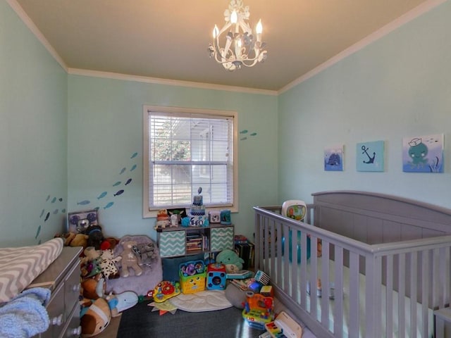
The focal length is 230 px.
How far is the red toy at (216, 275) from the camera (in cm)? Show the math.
Edges: (216, 262), (216, 290)
Actual size ≈ 28.1 cm
Apparent size = 290 − 262 = 28 px
Distance from the camera = focal length × actual size / apparent size = 230 × 28.1 / 28 = 230.8 cm
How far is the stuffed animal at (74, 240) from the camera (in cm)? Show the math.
Edges: (63, 238), (87, 239)
Actual size ≈ 23.3 cm
Apparent size = √((87 − 63)² + (239 − 238)²) = 24 px
Distance from the camera = focal length × actual size / apparent size = 230 × 23.3 / 24 = 223.3 cm
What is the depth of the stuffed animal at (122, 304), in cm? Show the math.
Edges: (109, 306), (138, 297)
Actual size ≈ 27.5 cm
Apparent size = √((138 − 109)² + (306 − 297)²) = 30 px
Distance from the camera = focal length × actual size / apparent size = 230 × 27.5 / 30 = 210.8 cm
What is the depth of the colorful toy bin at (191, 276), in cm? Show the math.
Edges: (192, 260), (192, 293)
Actual size ≈ 33.8 cm
Apparent size = 293 − 260 = 33 px
Distance from the camera = focal length × actual size / apparent size = 230 × 33.8 / 33 = 235.6 cm
